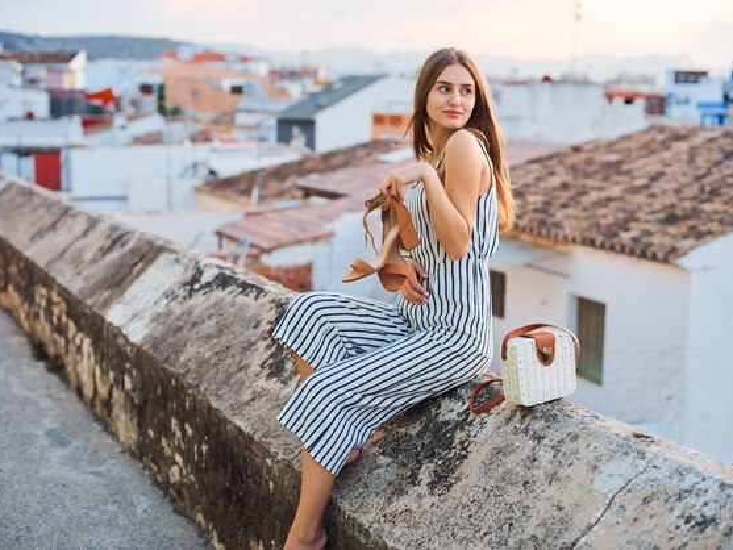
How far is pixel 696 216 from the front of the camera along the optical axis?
445 inches

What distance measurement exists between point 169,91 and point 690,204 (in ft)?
142

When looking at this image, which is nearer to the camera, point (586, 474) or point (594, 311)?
point (586, 474)

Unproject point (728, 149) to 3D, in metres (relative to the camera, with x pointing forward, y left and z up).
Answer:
(13.17, -4.84, 1.68)

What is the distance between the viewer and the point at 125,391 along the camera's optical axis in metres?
3.76

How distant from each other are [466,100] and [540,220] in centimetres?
1045

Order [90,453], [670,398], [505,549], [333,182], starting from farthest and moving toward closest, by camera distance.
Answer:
[333,182], [670,398], [90,453], [505,549]

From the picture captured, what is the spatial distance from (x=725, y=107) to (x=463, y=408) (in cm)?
1744

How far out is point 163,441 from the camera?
3387mm

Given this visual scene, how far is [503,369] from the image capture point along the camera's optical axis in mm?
2228

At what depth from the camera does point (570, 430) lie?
2.15m

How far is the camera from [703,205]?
11529 mm

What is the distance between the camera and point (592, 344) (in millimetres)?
12998

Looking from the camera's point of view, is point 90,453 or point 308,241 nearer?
point 90,453

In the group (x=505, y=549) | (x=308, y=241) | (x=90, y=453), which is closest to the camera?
(x=505, y=549)

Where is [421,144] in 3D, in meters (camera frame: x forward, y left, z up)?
(2.88, -0.16, 0.38)

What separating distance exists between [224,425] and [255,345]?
36cm

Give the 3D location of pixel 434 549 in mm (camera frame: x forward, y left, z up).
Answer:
(2065, -143, -574)

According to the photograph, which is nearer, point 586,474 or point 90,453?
point 586,474

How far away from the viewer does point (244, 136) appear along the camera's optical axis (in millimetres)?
38292

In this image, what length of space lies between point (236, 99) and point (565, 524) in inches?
1949

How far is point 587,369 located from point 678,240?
8.48ft

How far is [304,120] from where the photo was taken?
1451 inches
